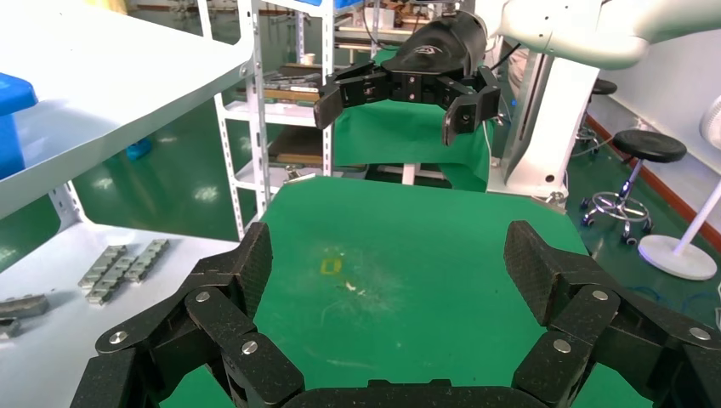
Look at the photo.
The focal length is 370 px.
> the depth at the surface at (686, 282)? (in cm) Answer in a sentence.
The surface at (686, 282) appears at a camera distance of 187.4 centimetres.
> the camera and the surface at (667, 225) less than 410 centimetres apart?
Yes
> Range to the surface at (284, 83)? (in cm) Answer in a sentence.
Along the camera's viewing axis, the surface at (284, 83) is 161.2 centimetres out.
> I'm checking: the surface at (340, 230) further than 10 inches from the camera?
Yes
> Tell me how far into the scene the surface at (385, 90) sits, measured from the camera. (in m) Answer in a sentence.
The z-distance from the camera to the surface at (385, 90) is 0.342 metres.
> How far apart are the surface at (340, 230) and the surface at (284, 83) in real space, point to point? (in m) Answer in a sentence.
A straight line from the surface at (340, 230) to the surface at (284, 83) would be 1.146 metres long.
